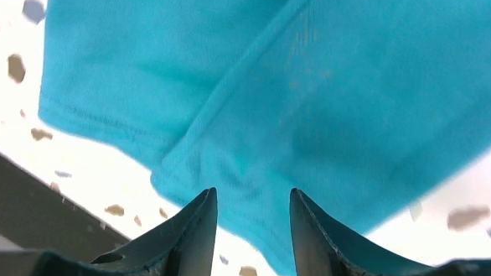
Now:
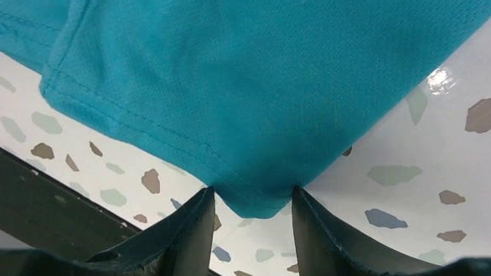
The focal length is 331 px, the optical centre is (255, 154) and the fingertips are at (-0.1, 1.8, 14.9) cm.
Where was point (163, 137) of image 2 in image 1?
[231, 216]
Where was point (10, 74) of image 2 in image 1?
[116, 161]
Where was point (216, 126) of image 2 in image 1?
[270, 210]
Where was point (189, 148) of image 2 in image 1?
[250, 225]
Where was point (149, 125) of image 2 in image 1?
[224, 208]
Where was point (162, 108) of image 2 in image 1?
[235, 198]
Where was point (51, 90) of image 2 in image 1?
[162, 184]
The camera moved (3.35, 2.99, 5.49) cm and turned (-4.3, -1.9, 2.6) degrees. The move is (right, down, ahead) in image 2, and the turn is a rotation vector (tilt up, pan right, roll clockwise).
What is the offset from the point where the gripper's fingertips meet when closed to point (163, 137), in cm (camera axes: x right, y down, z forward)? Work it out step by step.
Match in image 1: (231, 216)
Lens distortion: small
Corrected for the turn = (231, 216) rotated by (4.3, 1.9, -2.6) degrees = (244, 191)
Disparity in x = 244 - 163 = 81 px
Pixels from centre = 244 - 255 = -11 px
Depth = (focal length · move right - pixels from centre · move ahead) / disparity = (331 · 3.35 - (-11) · 5.49) / 81 = (1108.85 - (-60.39)) / 81 = 1169.24 / 81 = 14.4 cm
Right of the camera = (x - centre x) · depth / focal length = (163 - 255) · 14.4 / 331 = -4.0 cm
Down from the camera = (y - centre y) · depth / focal length = (137 - 154) · 14.4 / 331 = -0.7 cm
From the fingertips = (right, down, depth) - fingertips = (-4.0, -0.7, 14.4) - (-0.1, 1.8, 14.9) = (-3.9, -2.5, -0.5) cm
Between the fingers? no
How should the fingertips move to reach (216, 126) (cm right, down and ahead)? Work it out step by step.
Match in image 1: (270, 210)
Lens distortion: small
Corrected for the turn = (270, 210) rotated by (4.3, 1.9, -2.6) degrees = (283, 184)
Disparity in x = 283 - 216 = 67 px
Pixels from centre = 283 - 255 = 28 px
Depth = (focal length · move right - pixels from centre · move ahead) / disparity = (331 · 3.35 - 28 · 5.49) / 67 = (1108.85 - 153.72) / 67 = 955.13 / 67 = 14.3 cm
Right of the camera = (x - centre x) · depth / focal length = (216 - 255) · 14.3 / 331 = -1.7 cm
Down from the camera = (y - centre y) · depth / focal length = (126 - 154) · 14.3 / 331 = -1.2 cm
From the fingertips = (right, down, depth) - fingertips = (-1.7, -1.2, 14.3) - (-0.1, 1.8, 14.9) = (-1.6, -3.0, -0.6) cm
Between the fingers? no
